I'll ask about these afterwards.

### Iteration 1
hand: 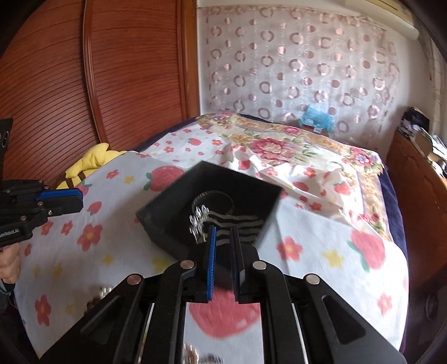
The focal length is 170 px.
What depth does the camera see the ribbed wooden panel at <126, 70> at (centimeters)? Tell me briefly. Looks like 66.9 centimetres.
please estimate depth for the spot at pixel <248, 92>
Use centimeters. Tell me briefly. Maybe 177.3 centimetres.

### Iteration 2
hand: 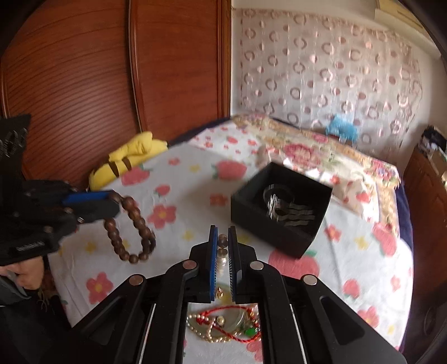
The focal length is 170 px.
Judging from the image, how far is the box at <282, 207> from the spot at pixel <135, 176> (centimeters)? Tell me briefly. 33.0 centimetres or so.

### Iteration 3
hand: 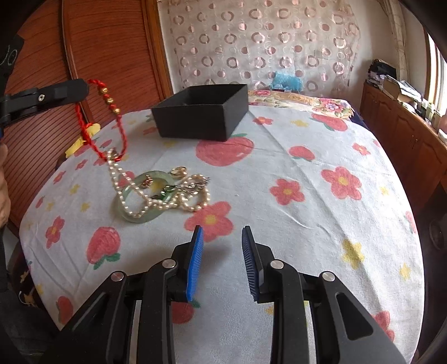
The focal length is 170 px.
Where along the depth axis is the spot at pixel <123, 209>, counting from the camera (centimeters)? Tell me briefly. Estimated at 16.8 centimetres.
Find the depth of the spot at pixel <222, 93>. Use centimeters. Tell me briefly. About 29.8 centimetres.
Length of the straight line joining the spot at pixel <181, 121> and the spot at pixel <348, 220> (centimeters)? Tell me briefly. approx 24.7 centimetres

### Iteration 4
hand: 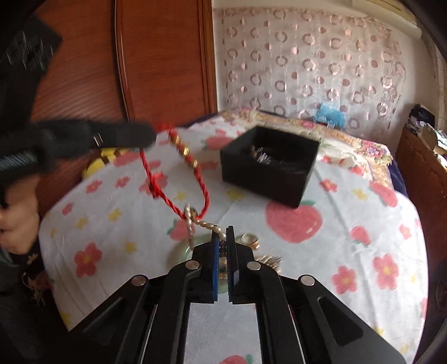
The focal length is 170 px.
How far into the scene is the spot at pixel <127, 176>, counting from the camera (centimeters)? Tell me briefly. 30.9 centimetres or so.
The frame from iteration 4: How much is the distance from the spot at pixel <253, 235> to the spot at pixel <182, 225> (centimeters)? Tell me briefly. It's about 9.0 centimetres.
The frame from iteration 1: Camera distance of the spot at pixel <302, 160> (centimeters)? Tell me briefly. Somewhere near 87.5 centimetres.
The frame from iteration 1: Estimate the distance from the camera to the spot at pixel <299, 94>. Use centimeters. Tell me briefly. I'd say 152.5 centimetres.
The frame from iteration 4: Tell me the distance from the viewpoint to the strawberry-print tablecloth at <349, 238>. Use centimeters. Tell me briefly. Somewhere near 17.2 centimetres.
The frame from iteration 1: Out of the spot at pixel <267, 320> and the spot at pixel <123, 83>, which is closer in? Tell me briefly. the spot at pixel <267, 320>
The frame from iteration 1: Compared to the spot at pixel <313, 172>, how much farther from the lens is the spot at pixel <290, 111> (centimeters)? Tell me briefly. My estimate is 92.1 centimetres.
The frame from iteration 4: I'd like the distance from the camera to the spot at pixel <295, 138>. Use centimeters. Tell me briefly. Approximately 28.0 centimetres.
